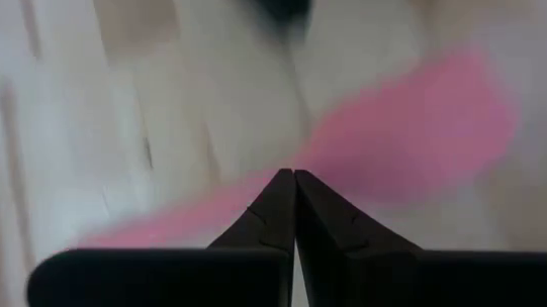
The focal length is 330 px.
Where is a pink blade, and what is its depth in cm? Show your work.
Location: (412, 136)
Endpoints: (382, 88), (428, 194)
Size in pixels = √((428 - 382)² + (194 - 88)²) = 116 px
Real size ≈ 3.7 cm
Depth = focal length · real size / size in pixels = 330 · 3.7 / 116 = 10.5 cm
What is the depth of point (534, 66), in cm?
9.6
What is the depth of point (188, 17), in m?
0.144
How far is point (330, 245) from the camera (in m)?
0.063
